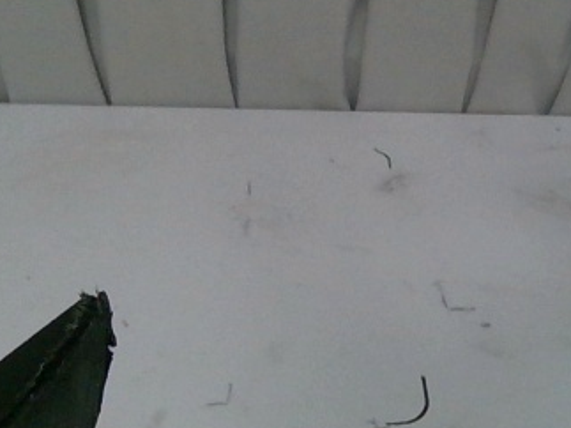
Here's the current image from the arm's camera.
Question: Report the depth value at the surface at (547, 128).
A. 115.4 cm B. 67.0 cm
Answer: B

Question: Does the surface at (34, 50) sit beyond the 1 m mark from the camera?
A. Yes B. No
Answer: B

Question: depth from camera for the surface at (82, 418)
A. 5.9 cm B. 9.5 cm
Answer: B

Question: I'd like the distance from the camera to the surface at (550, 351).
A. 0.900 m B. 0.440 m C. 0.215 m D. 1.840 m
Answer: B

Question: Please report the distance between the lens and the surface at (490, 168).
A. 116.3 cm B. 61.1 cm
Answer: B

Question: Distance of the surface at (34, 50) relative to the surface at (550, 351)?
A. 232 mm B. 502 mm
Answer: B

